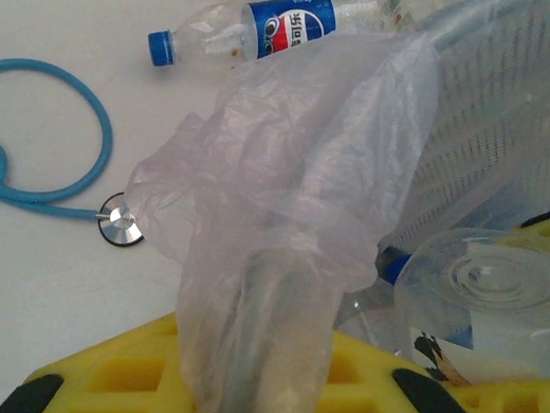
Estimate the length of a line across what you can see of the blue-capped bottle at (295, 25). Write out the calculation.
Real size ≈ 22.7 cm
Edges: (149, 46), (380, 14)
Apparent size = √((380 − 149)² + (46 − 14)²) = 233 px
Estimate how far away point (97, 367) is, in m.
0.070
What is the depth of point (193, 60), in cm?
37.7
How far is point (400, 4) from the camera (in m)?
0.418
